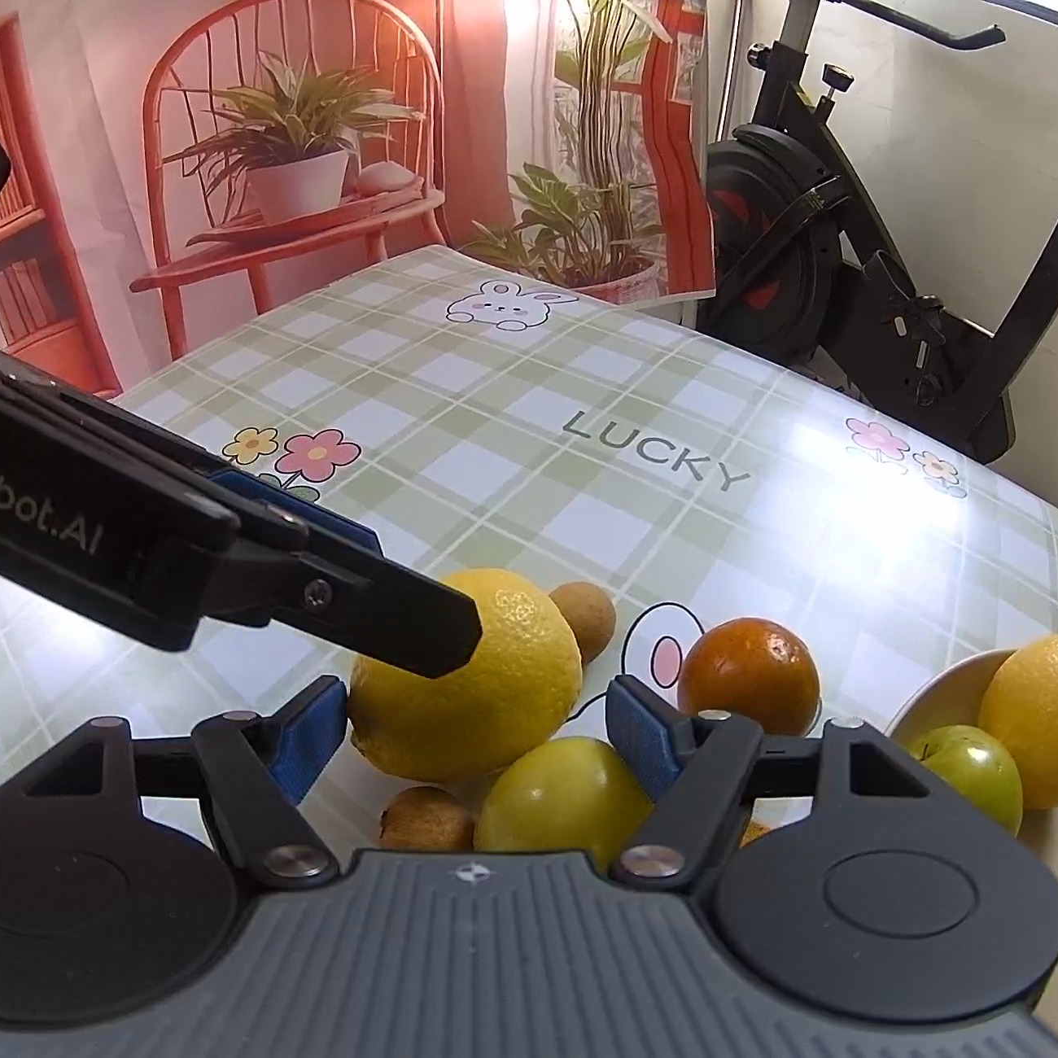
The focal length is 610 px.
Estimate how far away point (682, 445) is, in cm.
27.7
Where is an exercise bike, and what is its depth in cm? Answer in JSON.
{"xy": [786, 189], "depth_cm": 81.2}
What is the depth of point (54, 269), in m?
0.586
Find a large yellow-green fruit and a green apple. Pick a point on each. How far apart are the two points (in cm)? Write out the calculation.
Large yellow-green fruit: pixel (469, 721), depth ≈ 12.8 cm
Green apple: pixel (963, 754), depth ≈ 11.2 cm
Difference across the image ≈ 12.9 cm
Depth difference = 12.8 - 11.2 = 1.6 cm
Straight-line distance = √(difference across the image² + depth difference²) = √(12.9² + 1.6²) = 13.0 cm
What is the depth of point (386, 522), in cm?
24.9
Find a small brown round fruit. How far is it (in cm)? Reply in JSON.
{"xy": [750, 666], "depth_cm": 14.7}
